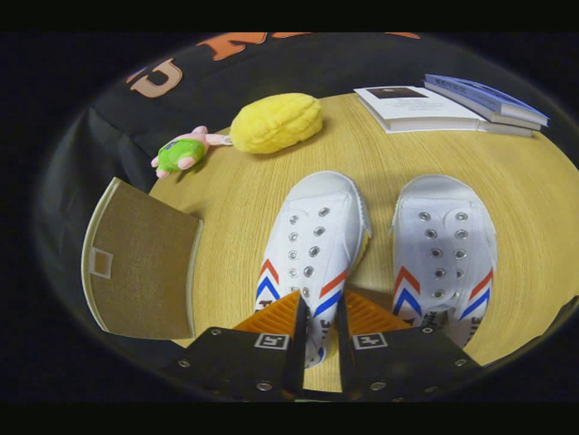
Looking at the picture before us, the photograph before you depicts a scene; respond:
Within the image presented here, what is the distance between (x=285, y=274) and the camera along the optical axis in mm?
145

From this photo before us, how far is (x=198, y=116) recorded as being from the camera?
1.947 feet

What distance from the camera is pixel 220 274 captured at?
245mm

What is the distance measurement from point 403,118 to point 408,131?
2.7cm

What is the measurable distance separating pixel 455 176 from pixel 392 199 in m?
0.09

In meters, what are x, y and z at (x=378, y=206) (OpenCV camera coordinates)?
(0.094, -0.014, 0.195)

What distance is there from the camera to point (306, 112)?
9.26 inches

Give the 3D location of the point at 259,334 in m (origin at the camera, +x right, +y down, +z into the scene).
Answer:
(-0.016, 0.061, 0.075)

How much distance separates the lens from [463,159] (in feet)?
0.55

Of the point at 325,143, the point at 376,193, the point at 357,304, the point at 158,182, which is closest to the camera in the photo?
the point at 357,304

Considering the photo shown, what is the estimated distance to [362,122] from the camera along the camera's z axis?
0.27 m

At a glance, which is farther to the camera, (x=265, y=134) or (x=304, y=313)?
(x=265, y=134)

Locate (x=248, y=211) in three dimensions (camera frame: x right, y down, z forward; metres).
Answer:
(-0.060, -0.010, 0.280)

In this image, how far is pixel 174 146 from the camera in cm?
37.1

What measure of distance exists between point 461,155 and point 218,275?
1.223ft

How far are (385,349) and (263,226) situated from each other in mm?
216

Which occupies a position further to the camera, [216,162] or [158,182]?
[158,182]

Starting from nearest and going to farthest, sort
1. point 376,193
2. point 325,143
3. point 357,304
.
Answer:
point 357,304 → point 376,193 → point 325,143

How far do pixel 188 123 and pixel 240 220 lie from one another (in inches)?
25.61

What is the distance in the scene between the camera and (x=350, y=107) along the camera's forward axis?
30.3 centimetres

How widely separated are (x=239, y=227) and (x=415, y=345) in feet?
0.84

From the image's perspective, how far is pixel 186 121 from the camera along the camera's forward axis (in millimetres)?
611

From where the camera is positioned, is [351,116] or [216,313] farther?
[351,116]
